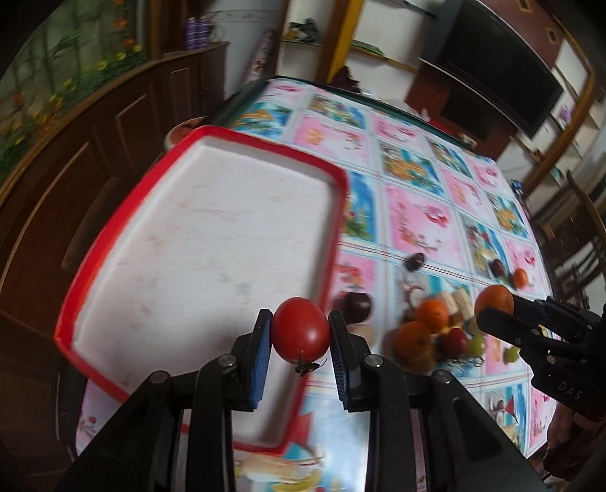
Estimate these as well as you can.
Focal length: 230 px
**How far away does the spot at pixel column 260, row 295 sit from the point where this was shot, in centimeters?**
Roughly 19.1 cm.

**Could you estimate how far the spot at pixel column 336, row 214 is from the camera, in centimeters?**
Roughly 24.7 cm.

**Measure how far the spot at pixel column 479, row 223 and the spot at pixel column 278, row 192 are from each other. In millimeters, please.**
Roughly 360 mm.

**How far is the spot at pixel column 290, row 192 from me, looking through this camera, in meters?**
Roughly 0.258 m.

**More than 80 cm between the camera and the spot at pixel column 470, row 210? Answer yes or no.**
No.

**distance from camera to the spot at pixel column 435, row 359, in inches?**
Roughly 7.6 in.

